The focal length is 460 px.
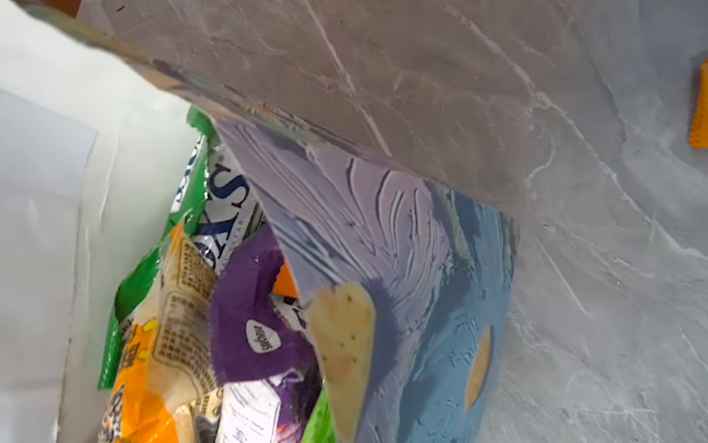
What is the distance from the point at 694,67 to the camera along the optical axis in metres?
0.350

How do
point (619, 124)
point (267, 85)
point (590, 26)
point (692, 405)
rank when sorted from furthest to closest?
point (267, 85)
point (590, 26)
point (619, 124)
point (692, 405)

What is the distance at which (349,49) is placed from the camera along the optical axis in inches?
17.59

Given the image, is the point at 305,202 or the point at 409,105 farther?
the point at 409,105

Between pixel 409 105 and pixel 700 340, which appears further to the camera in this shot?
pixel 409 105

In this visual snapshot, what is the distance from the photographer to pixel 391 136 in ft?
1.361

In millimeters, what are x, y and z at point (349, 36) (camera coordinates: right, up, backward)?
(-5, 168, -450)

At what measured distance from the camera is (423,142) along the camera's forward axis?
404mm

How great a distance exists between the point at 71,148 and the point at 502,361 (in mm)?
307

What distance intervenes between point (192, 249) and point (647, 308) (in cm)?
31.5

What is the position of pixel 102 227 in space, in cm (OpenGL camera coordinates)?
(-9.9, -0.3, -18.1)

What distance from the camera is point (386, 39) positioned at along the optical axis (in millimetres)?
437

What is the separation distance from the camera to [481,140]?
1.274 feet

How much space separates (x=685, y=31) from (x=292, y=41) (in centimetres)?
34.0

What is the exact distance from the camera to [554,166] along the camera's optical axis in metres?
0.366

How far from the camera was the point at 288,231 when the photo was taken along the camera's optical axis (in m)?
0.092

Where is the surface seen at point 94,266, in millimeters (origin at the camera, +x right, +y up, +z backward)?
(-103, -17, -181)

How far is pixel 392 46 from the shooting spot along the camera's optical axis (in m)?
0.434

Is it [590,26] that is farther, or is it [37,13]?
[590,26]

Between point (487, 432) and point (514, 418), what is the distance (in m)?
0.023

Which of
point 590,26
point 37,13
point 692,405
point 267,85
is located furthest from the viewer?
point 267,85

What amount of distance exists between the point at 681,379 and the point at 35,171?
1.269ft

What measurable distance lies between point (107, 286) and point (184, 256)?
4.1 centimetres
